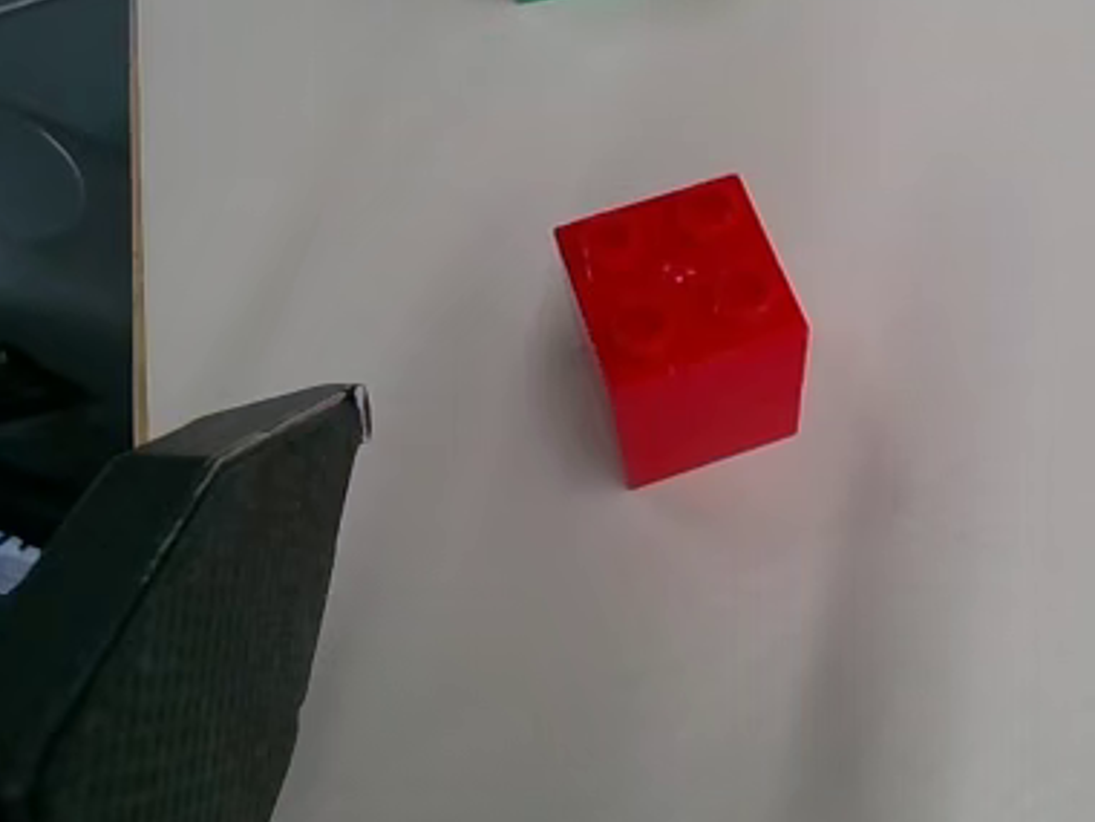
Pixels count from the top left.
1. Where along the depth axis is the red cube at x=698, y=333, counting from the camera? (in m)
0.165m from the camera.
2. Please tell me how long the red cube at x=698, y=333 is. (in m)
Around 0.045m long.
3. Any idea how wide the red cube at x=698, y=333 is? (in m)
0.030m
